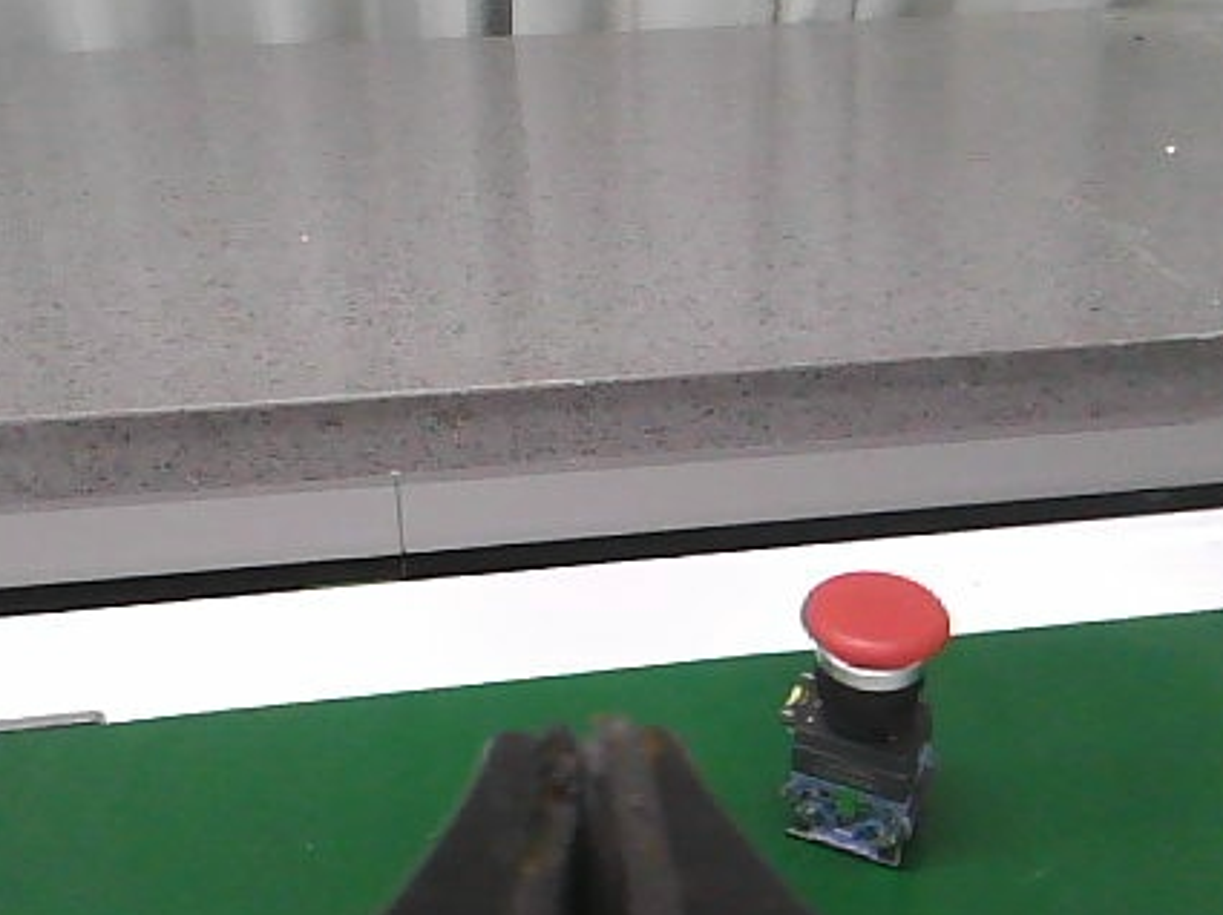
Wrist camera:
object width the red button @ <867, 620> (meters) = 0.036
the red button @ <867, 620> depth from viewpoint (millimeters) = 364
